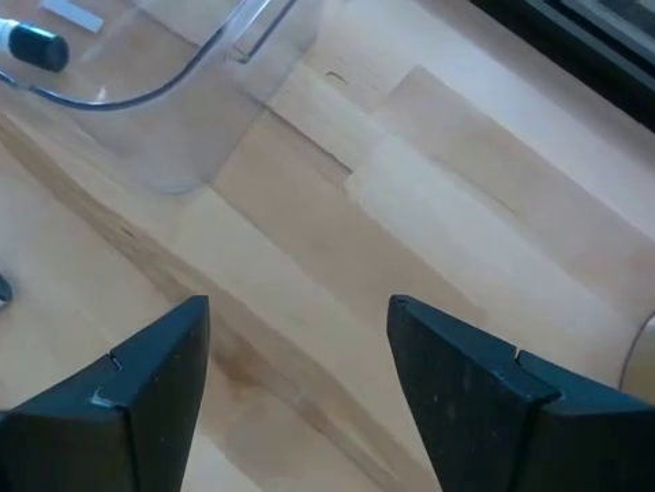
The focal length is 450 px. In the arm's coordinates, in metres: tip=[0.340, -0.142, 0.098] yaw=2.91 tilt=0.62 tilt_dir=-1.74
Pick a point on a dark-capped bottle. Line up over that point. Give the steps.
Dark-capped bottle: pixel (23, 41)
Where the gripper would land: (300, 341)
Gap right in the picture ≈ -0.143 m
Gap up in the picture ≈ 0.151 m
Picture right, in the arm's axes = (cos(yaw), sin(yaw)) = (cos(2.91), sin(2.91)) = (-0.973, 0.230)
Picture up, in the arm's axes = (-sin(yaw), cos(yaw)) = (-0.230, -0.973)
Move = gap right * picture right + gap up * picture up = -0.143 * (-0.973, 0.230) + 0.151 * (-0.230, -0.973) = (0.104, -0.180) m
Target = tip + move = (0.340, -0.142) + (0.104, -0.180) = (0.444, -0.322) m
Length of the move = sqrt(0.104^2 + (-0.180)^2) = 0.208 m
Lined up before the move (within 0.02 m)? 0.208 >= 0.02, so no
